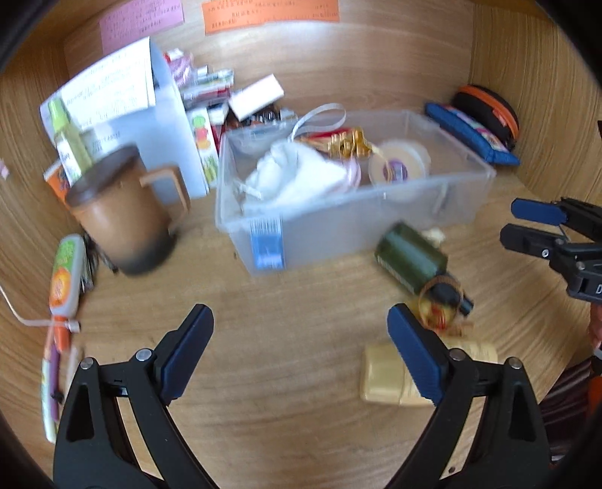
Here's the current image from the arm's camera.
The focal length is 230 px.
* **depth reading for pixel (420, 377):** 7 cm.
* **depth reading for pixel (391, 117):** 26 cm.
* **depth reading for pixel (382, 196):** 15 cm.
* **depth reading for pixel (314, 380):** 14 cm.
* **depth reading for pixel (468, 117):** 29 cm.
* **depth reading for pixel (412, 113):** 25 cm.
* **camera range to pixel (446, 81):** 31 cm.
